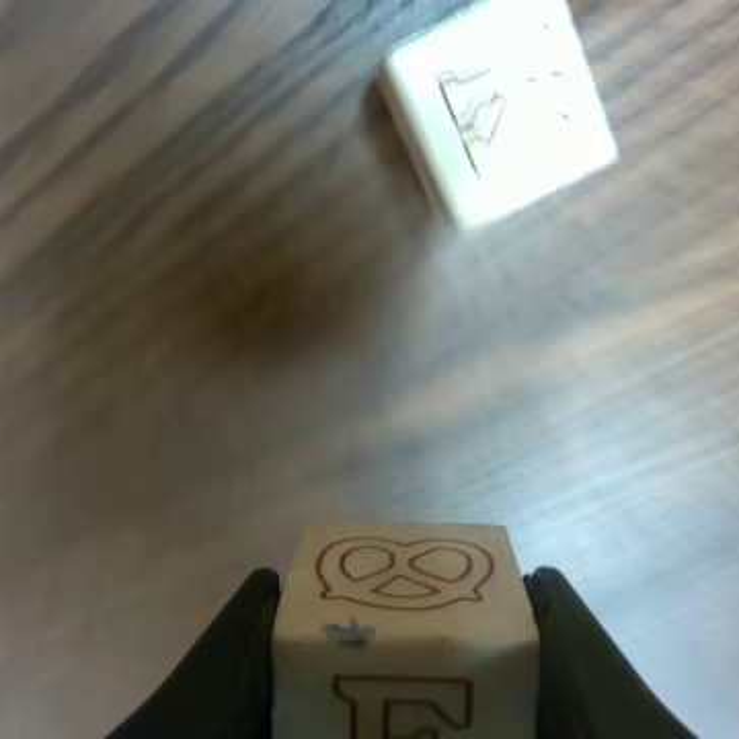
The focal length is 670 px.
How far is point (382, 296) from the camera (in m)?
0.142
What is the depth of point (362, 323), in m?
0.143
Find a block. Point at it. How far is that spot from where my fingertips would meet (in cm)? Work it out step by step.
Where the fingertips would meet: pixel (387, 607), depth ≈ 9.5 cm
Block: pixel (403, 625), depth ≈ 7.7 cm
Ahead = object depth - fingertip depth = 7.7 - 9.5 = -1.8 cm
Right of the fingertips ≈ 0.2 cm
Down from the fingertips ≈ -0.4 cm
Total distance = sqrt(ahead^2 + right^2 + down^2) = sqrt((-1.8)^2 + 0.2^2 + (-0.4)^2) = 1.9 cm
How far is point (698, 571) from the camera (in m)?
0.169
